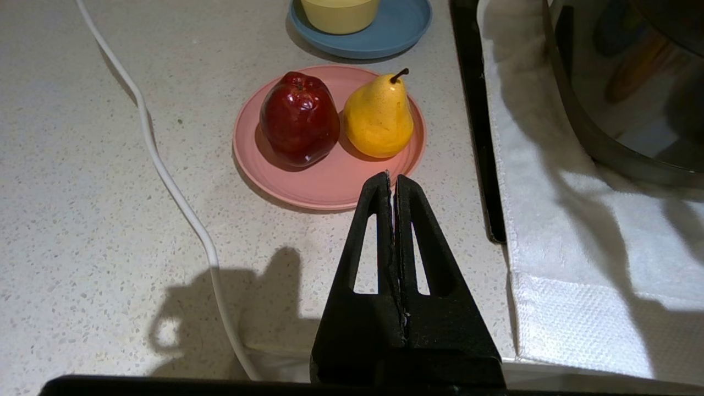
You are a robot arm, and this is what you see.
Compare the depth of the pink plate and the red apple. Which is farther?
pink plate
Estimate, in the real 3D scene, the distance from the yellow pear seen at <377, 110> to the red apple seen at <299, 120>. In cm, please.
7.0
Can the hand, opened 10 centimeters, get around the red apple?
yes
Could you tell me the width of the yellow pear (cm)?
6.2
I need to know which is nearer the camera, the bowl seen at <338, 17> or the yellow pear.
yellow pear
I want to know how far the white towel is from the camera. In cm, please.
31.4
